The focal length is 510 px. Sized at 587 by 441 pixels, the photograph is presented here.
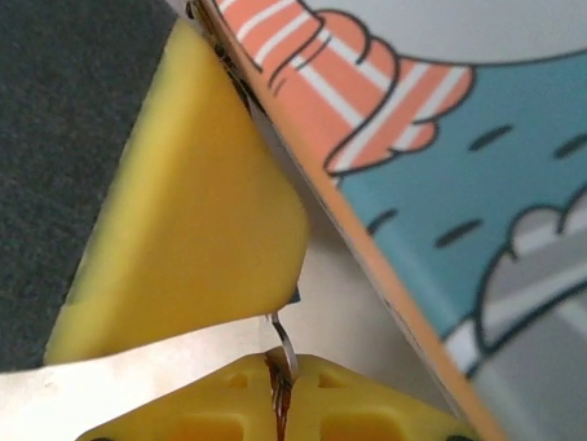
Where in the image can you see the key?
[282, 344]

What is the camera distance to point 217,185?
0.180 feet

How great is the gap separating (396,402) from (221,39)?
0.06 m

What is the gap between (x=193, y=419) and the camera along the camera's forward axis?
0.07 m

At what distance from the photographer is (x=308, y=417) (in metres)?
0.07

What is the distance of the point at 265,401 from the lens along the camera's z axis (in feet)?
0.24

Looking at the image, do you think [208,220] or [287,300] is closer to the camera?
[208,220]

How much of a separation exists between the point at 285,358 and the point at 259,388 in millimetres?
11

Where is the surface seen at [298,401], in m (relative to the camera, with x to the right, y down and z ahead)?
(0.001, 0.026, 0.075)

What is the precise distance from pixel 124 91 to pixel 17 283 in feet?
0.06

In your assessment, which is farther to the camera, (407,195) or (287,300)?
(287,300)

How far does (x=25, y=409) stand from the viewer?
0.13 m

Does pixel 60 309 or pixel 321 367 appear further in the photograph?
pixel 321 367

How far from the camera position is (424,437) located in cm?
6.6

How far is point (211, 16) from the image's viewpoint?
6.0 cm

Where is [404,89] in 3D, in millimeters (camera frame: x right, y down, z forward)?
(11, -13, 49)

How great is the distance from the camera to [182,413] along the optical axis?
7.2 centimetres
